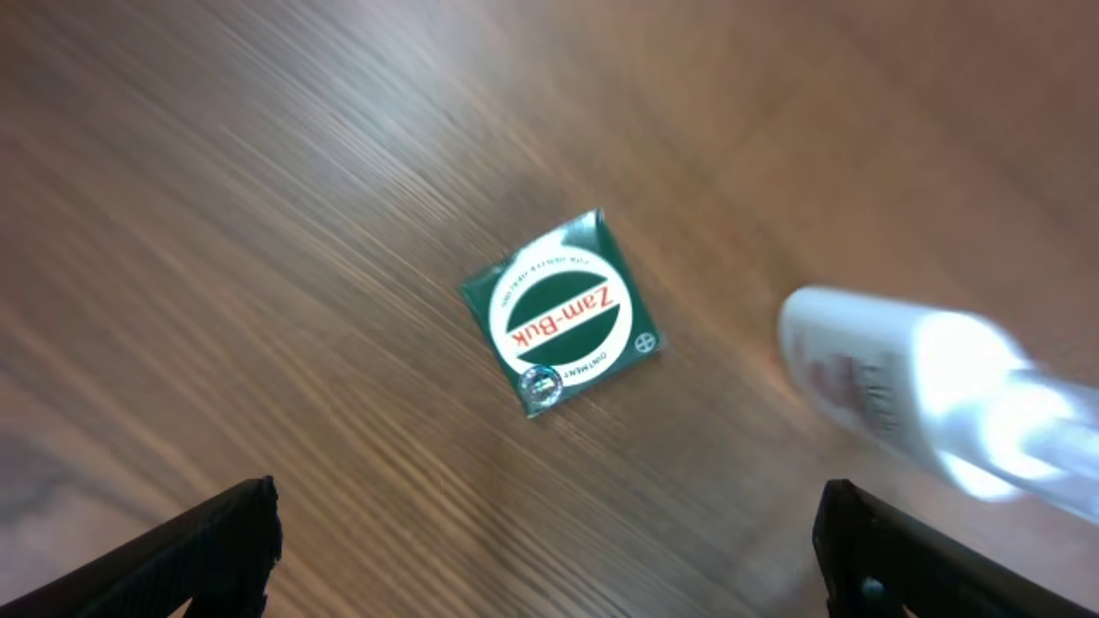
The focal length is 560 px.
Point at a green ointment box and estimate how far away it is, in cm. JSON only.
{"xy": [555, 302], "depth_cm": 22.2}
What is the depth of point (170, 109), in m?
0.23
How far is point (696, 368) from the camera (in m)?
0.26
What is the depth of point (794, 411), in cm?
26.2
